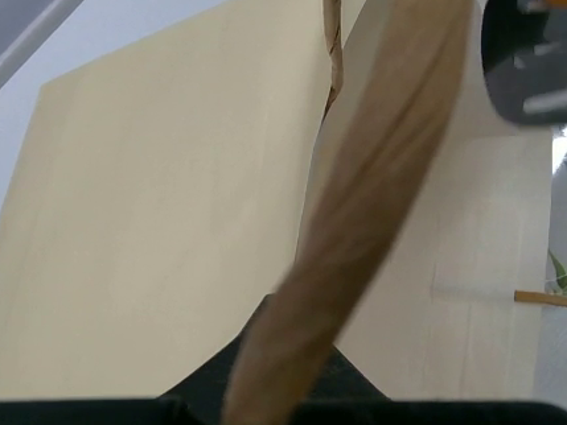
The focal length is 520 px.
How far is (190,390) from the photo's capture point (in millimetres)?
81

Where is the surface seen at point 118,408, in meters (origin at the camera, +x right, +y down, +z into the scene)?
(-0.011, 0.013, 0.034)

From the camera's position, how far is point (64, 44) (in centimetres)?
47.2

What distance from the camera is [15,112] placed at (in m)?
0.465

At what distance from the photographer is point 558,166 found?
0.311 metres

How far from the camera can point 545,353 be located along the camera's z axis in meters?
0.286

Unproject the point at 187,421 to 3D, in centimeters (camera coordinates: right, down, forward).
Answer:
(-0.8, 1.7, 4.0)

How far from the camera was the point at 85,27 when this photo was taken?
47.0 cm

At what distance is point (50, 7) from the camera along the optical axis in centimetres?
49.7

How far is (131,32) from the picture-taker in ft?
1.486

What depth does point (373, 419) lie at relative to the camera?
0.106 ft
